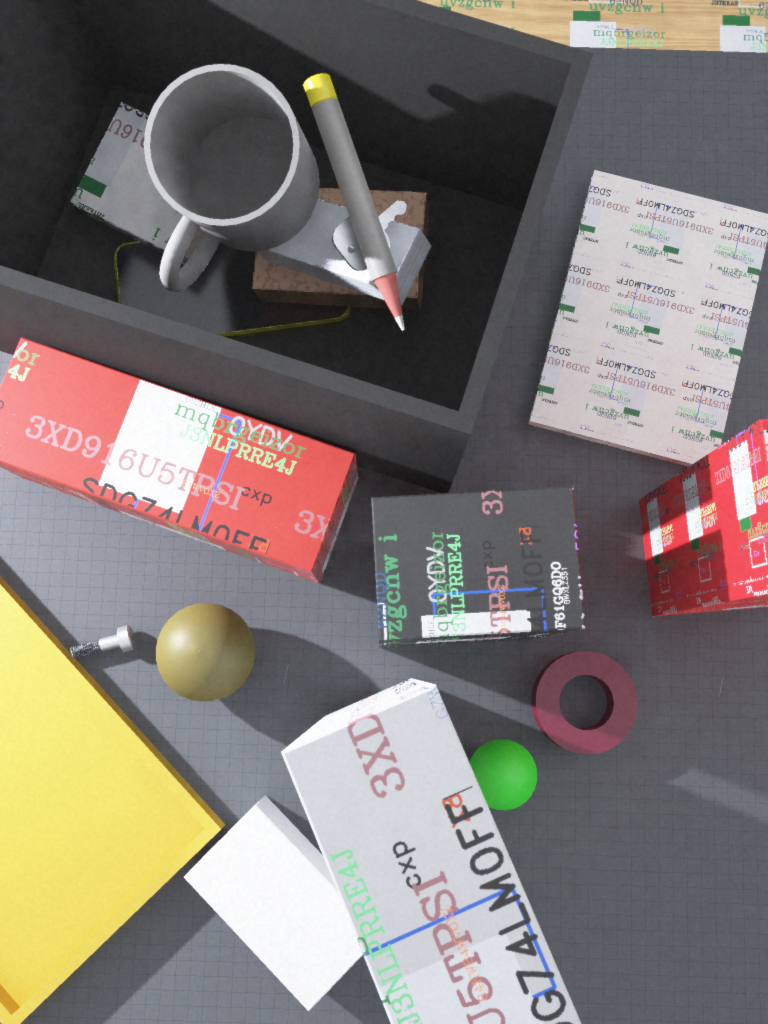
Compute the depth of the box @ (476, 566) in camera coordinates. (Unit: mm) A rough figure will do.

~481mm

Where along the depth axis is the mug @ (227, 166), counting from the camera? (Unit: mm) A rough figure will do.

~593mm

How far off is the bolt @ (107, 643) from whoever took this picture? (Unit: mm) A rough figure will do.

~627mm

